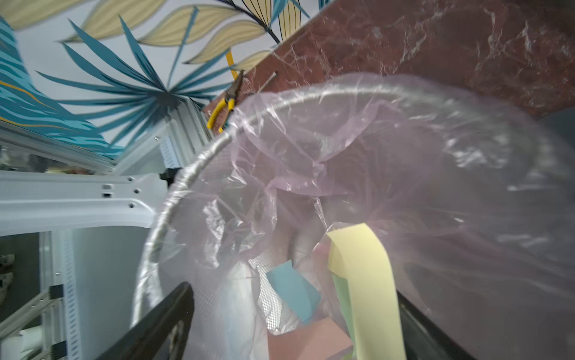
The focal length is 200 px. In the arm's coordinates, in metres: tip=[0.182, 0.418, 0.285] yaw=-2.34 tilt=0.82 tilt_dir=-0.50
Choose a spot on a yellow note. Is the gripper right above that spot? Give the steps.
Yellow note: at (378, 311)
Where the gripper would land: (328, 260)
Offset right in the picture ≈ 0.039 m
Offset up in the picture ≈ -0.003 m
Picture right, in the arm's axes = (cos(yaw), sin(yaw)) = (cos(-2.34), sin(-2.34)) = (-0.696, -0.718)
Picture up, in the arm's axes = (-sin(yaw), cos(yaw)) = (0.718, -0.696)
Move = offset right × picture right + offset up × picture up = 0.039 × (-0.696, -0.718) + (-0.003) × (0.718, -0.696) = (-0.029, -0.026) m
Target = tip + move = (0.182, 0.418) + (-0.029, -0.026) = (0.153, 0.392) m
Length of the move = √((-0.029)² + (-0.026)²) = 0.039 m
Lined up (within 0.02 m)? 0.039 ≥ 0.02, so no
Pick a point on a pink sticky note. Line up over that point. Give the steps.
Pink sticky note: at (318, 340)
Where the gripper would land: (328, 260)
Offset right in the picture ≈ 0.000 m
Offset up in the picture ≈ -0.054 m
Picture right, in the arm's axes = (cos(yaw), sin(yaw)) = (cos(-2.34), sin(-2.34)) = (-0.696, -0.718)
Picture up, in the arm's axes = (-sin(yaw), cos(yaw)) = (0.718, -0.696)
Move = offset right × picture right + offset up × picture up = 0.000 × (-0.696, -0.718) + (-0.054) × (0.718, -0.696) = (-0.039, 0.038) m
Target = tip + move = (0.182, 0.418) + (-0.039, 0.038) = (0.143, 0.456) m
Length of the move = √((-0.039)² + 0.038²) = 0.054 m
Lined up to begin with (within 0.02 m)? 0.054 ≥ 0.02, so no
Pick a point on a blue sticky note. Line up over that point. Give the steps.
Blue sticky note: at (294, 289)
Where the gripper would land: (328, 260)
Offset right in the picture ≈ -0.037 m
Offset up in the picture ≈ -0.029 m
Picture right, in the arm's axes = (cos(yaw), sin(yaw)) = (cos(-2.34), sin(-2.34)) = (-0.696, -0.718)
Picture up, in the arm's axes = (-sin(yaw), cos(yaw)) = (0.718, -0.696)
Move = offset right × picture right + offset up × picture up = -0.037 × (-0.696, -0.718) + (-0.029) × (0.718, -0.696) = (0.005, 0.047) m
Target = tip + move = (0.182, 0.418) + (0.005, 0.047) = (0.187, 0.465) m
Length of the move = √(0.005² + 0.047²) = 0.047 m
Lined up to begin with (within 0.02 m)? 0.047 ≥ 0.02, so no
